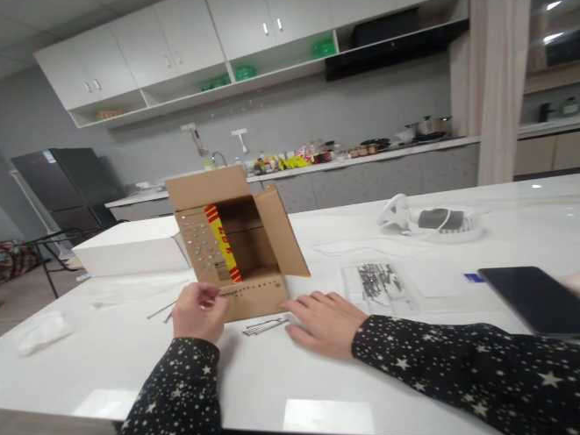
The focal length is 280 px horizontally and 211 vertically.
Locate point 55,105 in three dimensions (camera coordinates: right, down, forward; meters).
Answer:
(-2.235, -1.421, 2.453)

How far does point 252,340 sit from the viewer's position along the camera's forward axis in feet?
1.297

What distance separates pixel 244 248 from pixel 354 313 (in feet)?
1.145

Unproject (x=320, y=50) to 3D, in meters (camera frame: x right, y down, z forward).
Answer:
(0.221, -1.717, 2.220)

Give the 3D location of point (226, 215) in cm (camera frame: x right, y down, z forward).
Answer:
(-15.8, -0.7, 66.5)

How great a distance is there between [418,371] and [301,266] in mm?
213

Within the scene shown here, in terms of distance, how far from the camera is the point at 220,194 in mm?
489

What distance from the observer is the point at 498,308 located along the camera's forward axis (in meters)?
0.399

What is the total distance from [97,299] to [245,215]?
46.1 cm

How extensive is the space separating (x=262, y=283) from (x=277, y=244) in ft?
0.344

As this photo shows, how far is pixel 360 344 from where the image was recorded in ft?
1.050

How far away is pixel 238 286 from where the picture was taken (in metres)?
0.483

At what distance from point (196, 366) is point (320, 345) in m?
0.150

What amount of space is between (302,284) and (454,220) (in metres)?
0.363

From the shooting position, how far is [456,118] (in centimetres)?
246.1

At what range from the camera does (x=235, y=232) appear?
655 millimetres

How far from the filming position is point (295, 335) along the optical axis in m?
0.378

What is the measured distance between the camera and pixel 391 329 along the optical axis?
12.74 inches
